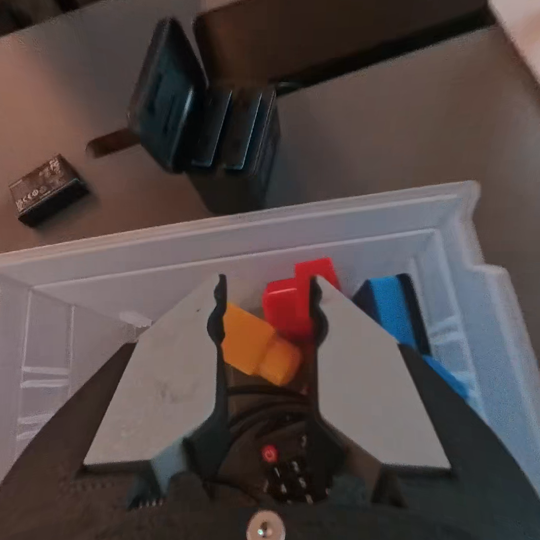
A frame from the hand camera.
1. ok so the point at (471, 19) and the point at (139, 257), which one is further away from the camera in this shot
the point at (471, 19)
2. ok so the point at (420, 359) and the point at (535, 51), which one is further away from the camera in this shot
the point at (535, 51)
3. ok so the point at (291, 47) and the point at (61, 369), which one is further away from the camera in this shot
the point at (291, 47)
4. Can you estimate how far the point at (535, 51) is from the point at (61, 369), in inches?
15.3 inches
5. How far does the camera sit from the point at (11, 56), in inches?
13.3 inches
